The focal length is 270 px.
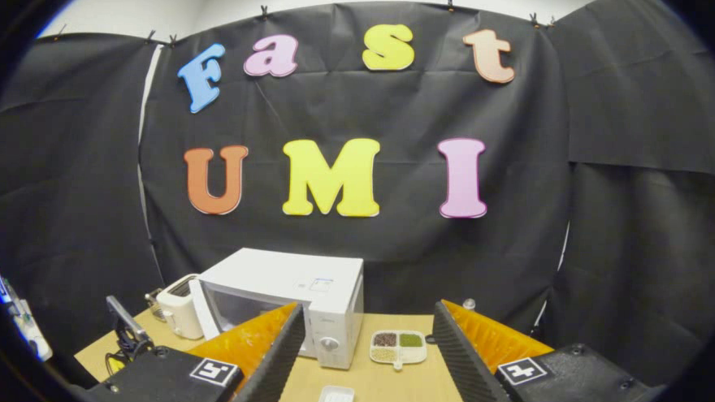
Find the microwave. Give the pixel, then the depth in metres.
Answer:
(292, 284), 0.594 metres

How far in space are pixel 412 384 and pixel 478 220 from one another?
64.7cm

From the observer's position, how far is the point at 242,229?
957mm

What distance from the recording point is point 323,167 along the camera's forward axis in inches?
36.73

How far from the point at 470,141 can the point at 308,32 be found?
809 millimetres

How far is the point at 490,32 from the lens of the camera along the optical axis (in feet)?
2.410

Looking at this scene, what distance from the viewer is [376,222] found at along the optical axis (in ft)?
3.000

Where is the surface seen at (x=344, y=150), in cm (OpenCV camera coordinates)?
(-4.8, -20.4, 91.7)

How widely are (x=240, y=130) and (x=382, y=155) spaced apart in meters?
0.562

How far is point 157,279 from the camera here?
840mm

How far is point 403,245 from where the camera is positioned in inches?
35.34

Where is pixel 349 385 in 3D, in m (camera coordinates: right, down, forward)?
(-0.021, 0.507, 0.481)

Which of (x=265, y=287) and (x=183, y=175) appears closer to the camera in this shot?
(x=265, y=287)

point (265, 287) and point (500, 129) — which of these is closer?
point (265, 287)

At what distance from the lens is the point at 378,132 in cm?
89.0

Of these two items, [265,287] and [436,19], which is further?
[436,19]

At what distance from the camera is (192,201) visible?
94.8cm

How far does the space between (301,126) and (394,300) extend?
32.51 inches
